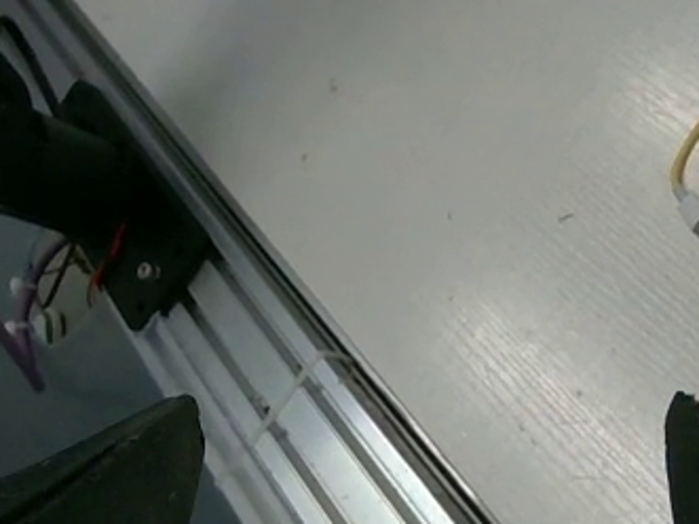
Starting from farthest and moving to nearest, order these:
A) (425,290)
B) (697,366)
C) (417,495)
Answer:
1. (425,290)
2. (417,495)
3. (697,366)

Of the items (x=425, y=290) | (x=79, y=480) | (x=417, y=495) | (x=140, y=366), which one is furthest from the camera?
(x=140, y=366)

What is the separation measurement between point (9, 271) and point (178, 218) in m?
0.185

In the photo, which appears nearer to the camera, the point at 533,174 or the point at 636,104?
the point at 636,104

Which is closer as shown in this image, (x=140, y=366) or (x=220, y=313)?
(x=220, y=313)

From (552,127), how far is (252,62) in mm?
210

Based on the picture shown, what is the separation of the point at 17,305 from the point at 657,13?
442 mm

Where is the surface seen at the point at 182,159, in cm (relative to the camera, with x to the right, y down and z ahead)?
(-9.9, -6.1, 52.1)

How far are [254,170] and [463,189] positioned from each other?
141 mm

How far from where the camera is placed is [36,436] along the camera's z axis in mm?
534

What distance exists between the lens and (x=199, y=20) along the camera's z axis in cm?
54.3

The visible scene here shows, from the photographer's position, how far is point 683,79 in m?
0.321

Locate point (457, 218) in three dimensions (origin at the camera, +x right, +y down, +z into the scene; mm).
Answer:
(49, -19, 374)

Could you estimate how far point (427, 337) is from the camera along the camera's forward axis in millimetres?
367

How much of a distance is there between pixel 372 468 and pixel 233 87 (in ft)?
0.814

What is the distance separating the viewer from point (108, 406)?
1.629ft

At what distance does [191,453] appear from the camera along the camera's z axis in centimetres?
14.7

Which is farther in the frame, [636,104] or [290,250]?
[290,250]

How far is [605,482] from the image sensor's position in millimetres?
297

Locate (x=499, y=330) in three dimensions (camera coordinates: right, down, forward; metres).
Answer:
(0.063, 0.029, 0.344)

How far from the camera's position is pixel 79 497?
0.352ft

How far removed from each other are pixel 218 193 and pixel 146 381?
11.3 cm

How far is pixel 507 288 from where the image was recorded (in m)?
0.347
